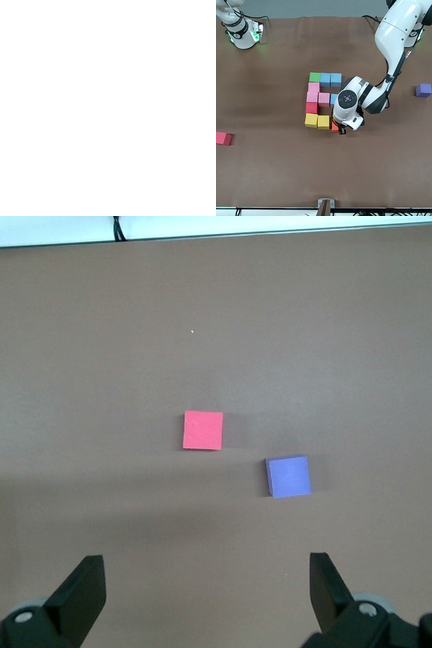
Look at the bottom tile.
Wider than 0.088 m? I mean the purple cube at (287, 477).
No.
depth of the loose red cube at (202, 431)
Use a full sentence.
The distance from the camera to the loose red cube at (202, 431) comes out to 0.54 m.
